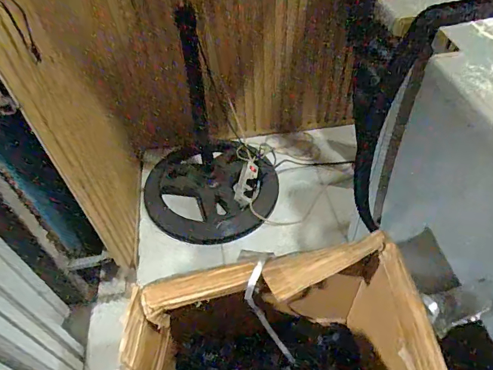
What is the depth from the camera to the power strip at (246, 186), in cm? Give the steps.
Edge pixels: (257, 165), (239, 205)
Physical size across the line of sight ≈ 15.3 cm
Size in the image = √((257 - 239)² + (205 - 165)²) = 44 px
Focal length ≈ 390 px
Depth = focal length · physical size / size in the image = 390 · 15.3 / 44 = 135.6 cm
